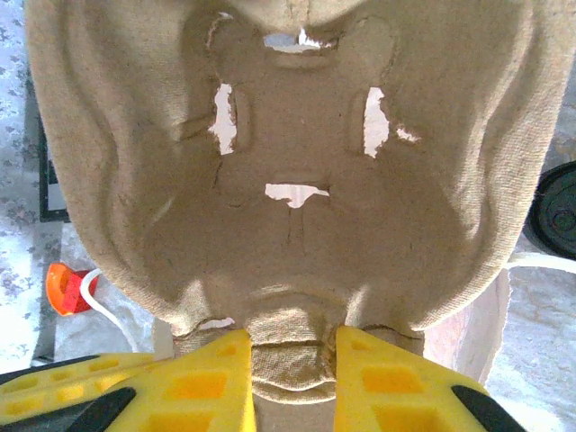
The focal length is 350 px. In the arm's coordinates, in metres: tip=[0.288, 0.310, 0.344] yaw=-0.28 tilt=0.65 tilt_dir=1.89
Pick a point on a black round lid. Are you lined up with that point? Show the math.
Black round lid: at (551, 224)
Going straight down, the gripper lands at: (293, 349)
Offset right in the picture ≈ 0.123 m
Offset up in the picture ≈ 0.042 m
Picture right, in the arm's axes = (cos(yaw), sin(yaw)) = (cos(-0.28), sin(-0.28)) = (0.961, -0.276)
Picture up, in the arm's axes = (-sin(yaw), cos(yaw)) = (0.276, 0.961)
Move = offset right * picture right + offset up * picture up = 0.123 * (0.961, -0.276) + 0.042 * (0.276, 0.961) = (0.130, 0.006) m
Goal = tip + move = (0.288, 0.310) + (0.130, 0.006) = (0.418, 0.316) m
Length of the move = sqrt(0.130^2 + 0.006^2) = 0.130 m
Lined up (within 0.02 m)? 0.130 >= 0.02, so no
